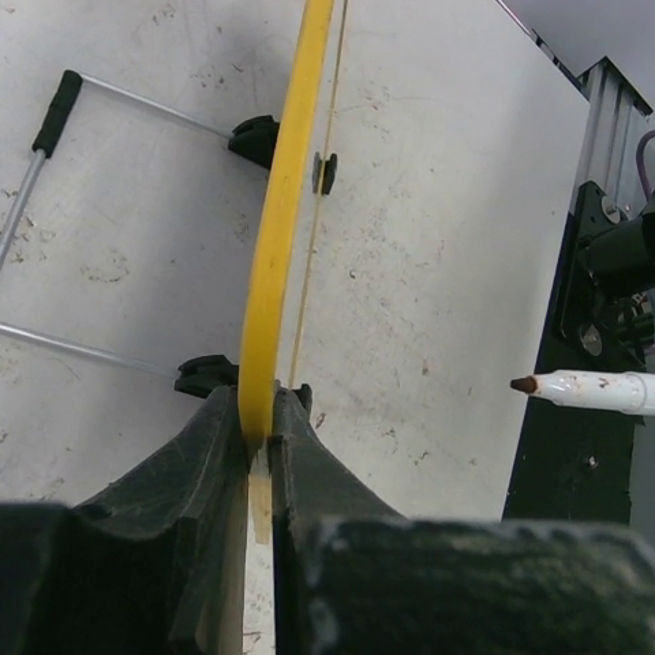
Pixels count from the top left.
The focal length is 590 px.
Question: If the gripper visits the marker at pixel (644, 395) and then comes home, is the outward part of the trip rightward as seen from the wrist camera?
Answer: yes

Question: To line up the gripper with the marker at pixel (644, 395), which way, left or right, should the gripper be moved in the camera's view?
Answer: right

